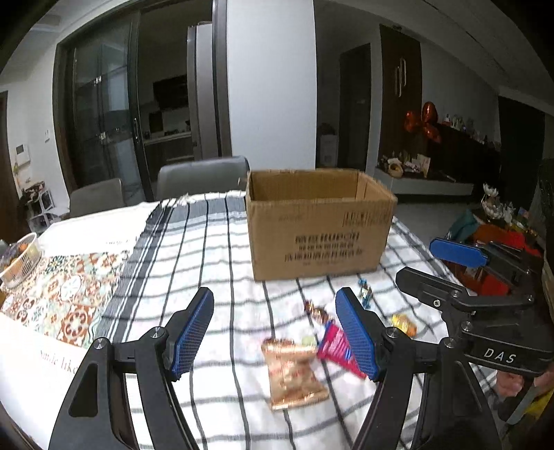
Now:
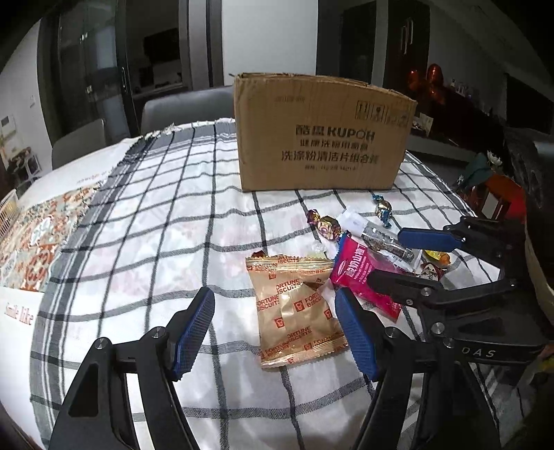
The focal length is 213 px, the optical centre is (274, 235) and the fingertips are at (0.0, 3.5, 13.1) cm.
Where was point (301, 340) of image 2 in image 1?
[296, 394]
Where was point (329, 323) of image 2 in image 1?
[314, 383]
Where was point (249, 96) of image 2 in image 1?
[259, 217]
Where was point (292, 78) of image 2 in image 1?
[292, 202]
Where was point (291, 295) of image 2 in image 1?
[290, 369]
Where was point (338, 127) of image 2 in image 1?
[329, 234]
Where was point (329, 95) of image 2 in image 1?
[321, 212]
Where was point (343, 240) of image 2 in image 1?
[328, 326]
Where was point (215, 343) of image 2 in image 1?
[241, 395]
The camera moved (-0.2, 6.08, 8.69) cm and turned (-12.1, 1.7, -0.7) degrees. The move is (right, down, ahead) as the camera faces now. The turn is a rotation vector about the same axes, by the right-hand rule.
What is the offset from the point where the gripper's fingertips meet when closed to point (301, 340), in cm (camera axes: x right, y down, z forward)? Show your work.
Same point in image 1: (296, 394)
Lens distortion: too large to triangulate
Estimated depth ≈ 13.3 cm
Right of the camera ≈ 1.8 cm
Down from the camera ≈ 7.2 cm
From the fingertips = (right, down, depth) - fingertips = (1.8, 7.2, 13.3) - (0.0, 3.5, 13.1) = (1.8, 3.7, 0.2) cm
If I closed now, would that point be between the fingertips? no
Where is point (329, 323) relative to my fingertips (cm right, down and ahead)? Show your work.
Same point in image 1: (314, 383)
Lens distortion: too large to triangulate
Estimated depth ≈ 13.7 cm
Right of the camera ≈ 3.9 cm
Down from the camera ≈ 6.2 cm
From the fingertips = (right, down, depth) - fingertips = (3.9, 6.2, 13.7) - (0.0, 3.5, 13.1) = (3.9, 2.7, 0.6) cm
If I closed now, would that point be between the fingertips? no
